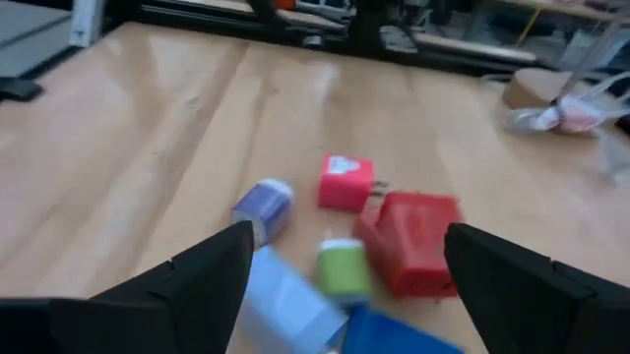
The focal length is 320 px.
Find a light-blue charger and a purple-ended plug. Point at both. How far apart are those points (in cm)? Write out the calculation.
Light-blue charger: pixel (290, 310), depth ≈ 14.4 cm
Purple-ended plug: pixel (263, 208), depth ≈ 20.6 cm
Offset across the image ≈ 4.6 cm
Depth offset = 20.6 - 14.4 = 6.2 cm
Total distance = sqrt(offset across the image^2 + depth offset^2) = sqrt(4.6^2 + 6.2^2) = 7.7 cm
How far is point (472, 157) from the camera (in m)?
0.339
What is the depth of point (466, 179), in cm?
30.8
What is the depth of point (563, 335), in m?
0.060
